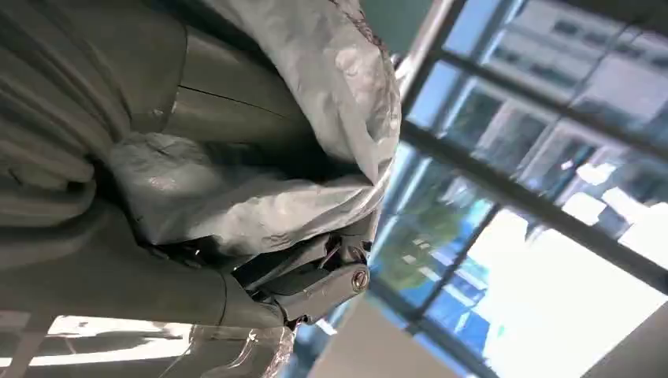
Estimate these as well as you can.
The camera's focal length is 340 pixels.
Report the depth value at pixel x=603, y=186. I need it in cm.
228.5cm
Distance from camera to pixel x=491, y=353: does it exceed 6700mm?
No
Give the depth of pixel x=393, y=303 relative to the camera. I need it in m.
3.311m
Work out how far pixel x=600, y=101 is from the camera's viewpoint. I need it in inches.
87.9in
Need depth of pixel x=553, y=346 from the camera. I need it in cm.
257.9cm
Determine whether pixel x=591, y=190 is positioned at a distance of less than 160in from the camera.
Yes
